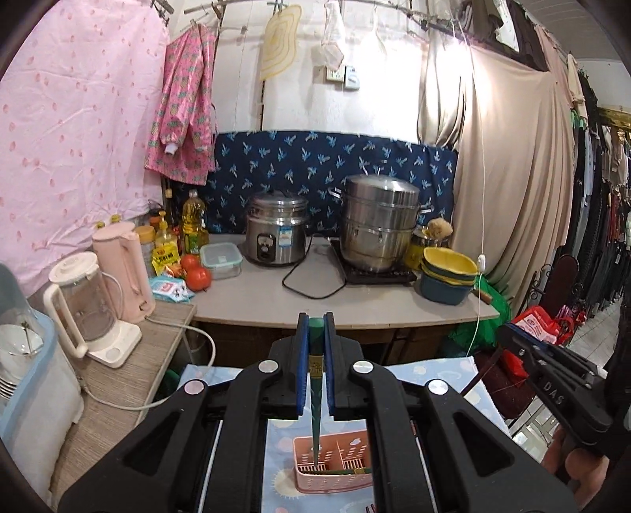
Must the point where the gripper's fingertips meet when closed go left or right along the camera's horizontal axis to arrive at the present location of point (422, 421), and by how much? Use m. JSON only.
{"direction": "right", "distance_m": 0.032}

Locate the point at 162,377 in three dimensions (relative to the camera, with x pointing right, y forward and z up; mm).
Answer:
(-329, 397, -259)

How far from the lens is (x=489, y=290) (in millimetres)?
1006

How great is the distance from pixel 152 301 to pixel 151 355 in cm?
18.8

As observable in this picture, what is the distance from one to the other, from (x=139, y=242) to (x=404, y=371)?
2.304 ft

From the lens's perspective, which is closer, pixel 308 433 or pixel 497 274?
pixel 308 433

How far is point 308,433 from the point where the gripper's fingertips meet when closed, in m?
0.398

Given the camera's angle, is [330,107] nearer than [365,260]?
No

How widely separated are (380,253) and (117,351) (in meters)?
0.840

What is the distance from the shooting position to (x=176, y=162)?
890mm

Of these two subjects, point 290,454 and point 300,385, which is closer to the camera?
point 300,385

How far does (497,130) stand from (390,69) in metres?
0.626

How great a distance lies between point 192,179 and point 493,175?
4.606ft

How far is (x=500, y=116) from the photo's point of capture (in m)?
0.764

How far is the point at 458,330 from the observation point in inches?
34.84

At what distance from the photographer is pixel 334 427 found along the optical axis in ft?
1.269

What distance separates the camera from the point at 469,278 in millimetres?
704

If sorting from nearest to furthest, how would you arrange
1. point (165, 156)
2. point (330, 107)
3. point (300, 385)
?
point (300, 385), point (165, 156), point (330, 107)

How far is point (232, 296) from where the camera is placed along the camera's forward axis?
731 mm

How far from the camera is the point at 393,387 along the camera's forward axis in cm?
6.2

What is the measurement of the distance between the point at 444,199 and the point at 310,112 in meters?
0.775

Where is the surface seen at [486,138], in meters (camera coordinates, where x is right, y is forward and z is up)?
(0.796, 0.830, 0.549)

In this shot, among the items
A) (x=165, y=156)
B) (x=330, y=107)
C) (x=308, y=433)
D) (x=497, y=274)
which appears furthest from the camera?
(x=497, y=274)

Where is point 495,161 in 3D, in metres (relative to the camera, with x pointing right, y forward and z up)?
(0.861, 0.862, 0.450)

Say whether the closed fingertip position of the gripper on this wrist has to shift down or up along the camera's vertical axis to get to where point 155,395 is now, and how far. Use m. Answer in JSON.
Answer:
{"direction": "down", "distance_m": 0.271}

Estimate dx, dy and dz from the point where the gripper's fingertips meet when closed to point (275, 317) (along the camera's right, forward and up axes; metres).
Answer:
(-0.113, 0.534, -0.138)

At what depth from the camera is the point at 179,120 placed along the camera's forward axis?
717mm
